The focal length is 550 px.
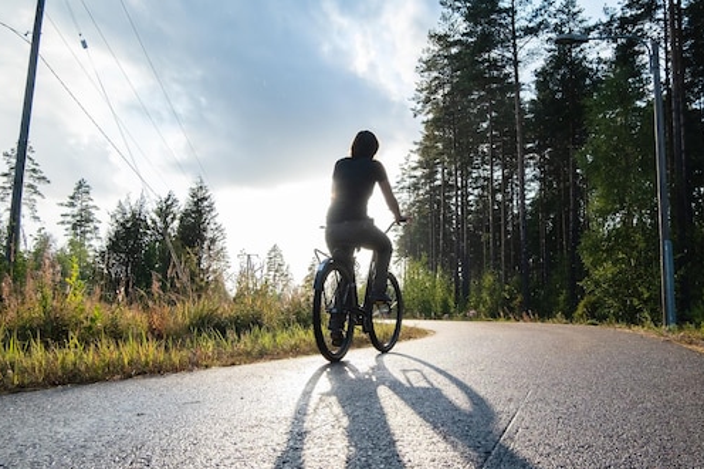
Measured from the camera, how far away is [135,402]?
11.8ft

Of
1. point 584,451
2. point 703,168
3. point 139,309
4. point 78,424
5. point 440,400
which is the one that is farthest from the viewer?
point 703,168

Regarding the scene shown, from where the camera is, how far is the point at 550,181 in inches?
1804

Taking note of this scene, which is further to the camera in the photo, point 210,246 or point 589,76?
point 589,76

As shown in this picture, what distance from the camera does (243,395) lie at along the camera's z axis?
12.4 feet

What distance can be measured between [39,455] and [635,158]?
2633 cm

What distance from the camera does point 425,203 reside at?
209 feet

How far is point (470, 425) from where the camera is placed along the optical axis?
2923 millimetres

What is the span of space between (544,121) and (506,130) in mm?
6799

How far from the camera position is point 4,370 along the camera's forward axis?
14.7ft

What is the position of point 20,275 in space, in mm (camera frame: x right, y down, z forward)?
(-5835, 707, 9756)

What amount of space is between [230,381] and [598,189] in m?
23.9

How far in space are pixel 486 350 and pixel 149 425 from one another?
4222 millimetres

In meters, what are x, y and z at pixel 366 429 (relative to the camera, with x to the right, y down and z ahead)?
(0.08, 1.00, 2.84)

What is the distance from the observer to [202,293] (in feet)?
30.4

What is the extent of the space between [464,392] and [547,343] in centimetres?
396

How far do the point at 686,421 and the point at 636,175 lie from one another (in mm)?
23540

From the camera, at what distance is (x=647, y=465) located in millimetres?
2285

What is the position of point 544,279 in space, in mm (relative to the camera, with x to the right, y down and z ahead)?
(14995, 3462, 42697)

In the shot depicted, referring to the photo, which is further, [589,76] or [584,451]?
[589,76]

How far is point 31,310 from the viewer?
6772 millimetres

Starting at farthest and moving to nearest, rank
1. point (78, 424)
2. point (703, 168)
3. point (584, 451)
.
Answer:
point (703, 168) > point (78, 424) > point (584, 451)

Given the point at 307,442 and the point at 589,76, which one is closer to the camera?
the point at 307,442
